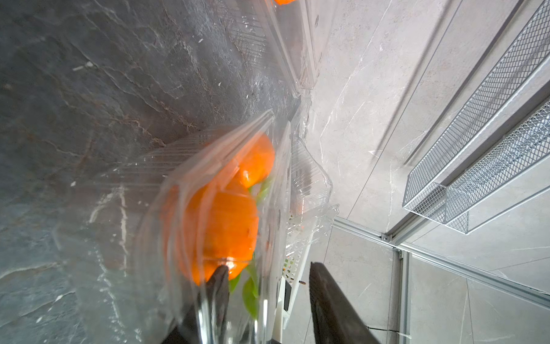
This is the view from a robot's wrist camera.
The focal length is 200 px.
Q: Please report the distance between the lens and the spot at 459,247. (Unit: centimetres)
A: 72.6 centimetres
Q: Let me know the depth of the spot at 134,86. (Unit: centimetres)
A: 11.3 centimetres
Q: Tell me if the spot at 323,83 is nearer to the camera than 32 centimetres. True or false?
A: False
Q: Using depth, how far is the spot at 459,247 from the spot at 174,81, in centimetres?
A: 96.1 centimetres
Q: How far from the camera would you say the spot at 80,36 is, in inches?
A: 3.3 inches
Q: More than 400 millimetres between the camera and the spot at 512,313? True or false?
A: True
